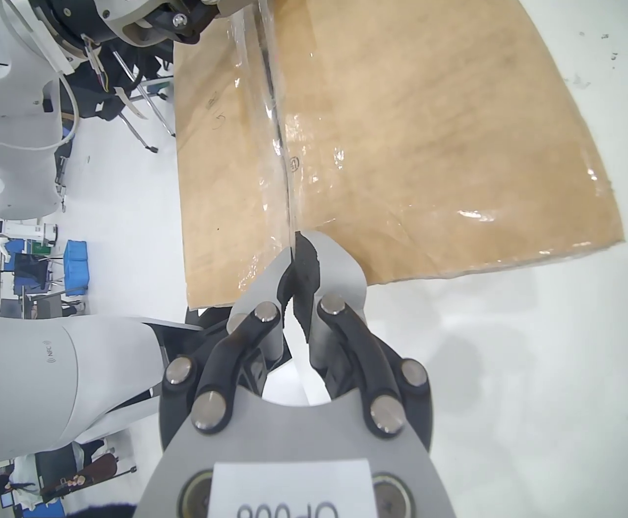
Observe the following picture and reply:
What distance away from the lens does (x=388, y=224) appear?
0.121 meters

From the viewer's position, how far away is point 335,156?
132mm

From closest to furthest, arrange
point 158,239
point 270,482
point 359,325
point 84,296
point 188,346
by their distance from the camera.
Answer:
1. point 270,482
2. point 359,325
3. point 188,346
4. point 158,239
5. point 84,296

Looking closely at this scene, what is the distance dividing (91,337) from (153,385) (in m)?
0.165

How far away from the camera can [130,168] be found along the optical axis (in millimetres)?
2114

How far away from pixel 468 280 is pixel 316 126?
0.623ft

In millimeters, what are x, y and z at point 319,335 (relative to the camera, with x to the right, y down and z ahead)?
(1, 29, 87)

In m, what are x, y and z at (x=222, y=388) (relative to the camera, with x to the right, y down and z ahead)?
(-0.024, 0.035, 0.061)

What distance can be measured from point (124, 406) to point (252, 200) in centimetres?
55.3

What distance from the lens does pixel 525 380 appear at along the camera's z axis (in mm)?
191

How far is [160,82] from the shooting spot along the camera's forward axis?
1683 mm

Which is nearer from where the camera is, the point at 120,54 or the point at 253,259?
the point at 253,259

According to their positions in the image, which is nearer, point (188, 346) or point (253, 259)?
point (253, 259)

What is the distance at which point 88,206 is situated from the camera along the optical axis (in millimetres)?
2576

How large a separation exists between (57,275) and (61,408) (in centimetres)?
381.7

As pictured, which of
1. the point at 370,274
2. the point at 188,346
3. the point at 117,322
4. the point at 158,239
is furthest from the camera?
the point at 158,239

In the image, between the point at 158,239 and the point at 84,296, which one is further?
the point at 84,296

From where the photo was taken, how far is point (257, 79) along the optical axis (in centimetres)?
17.0

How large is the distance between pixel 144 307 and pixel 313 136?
7.285ft

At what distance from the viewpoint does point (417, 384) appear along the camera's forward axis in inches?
2.65

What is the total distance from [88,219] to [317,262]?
3.622 m

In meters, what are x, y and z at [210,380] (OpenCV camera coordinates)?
(-0.029, 0.033, 0.062)

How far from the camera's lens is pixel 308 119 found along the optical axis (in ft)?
0.462
